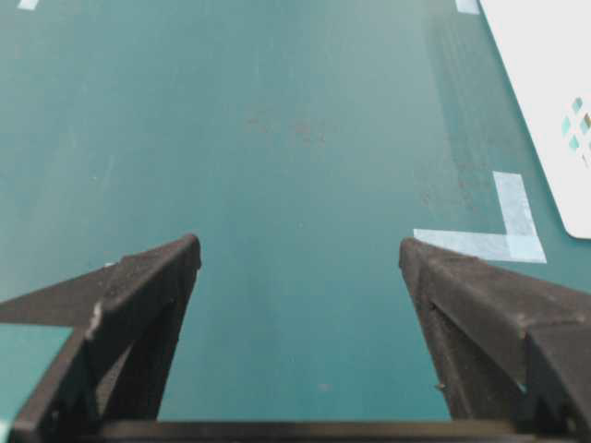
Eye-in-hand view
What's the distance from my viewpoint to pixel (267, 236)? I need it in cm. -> About 30.9 centimetres
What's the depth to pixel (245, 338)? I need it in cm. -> About 27.3 centimetres
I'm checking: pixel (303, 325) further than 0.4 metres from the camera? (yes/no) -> No
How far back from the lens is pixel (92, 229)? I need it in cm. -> About 29.6 centimetres
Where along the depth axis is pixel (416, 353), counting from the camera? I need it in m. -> About 0.281 metres
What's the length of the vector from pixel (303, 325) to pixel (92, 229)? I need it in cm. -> About 11.4 centimetres
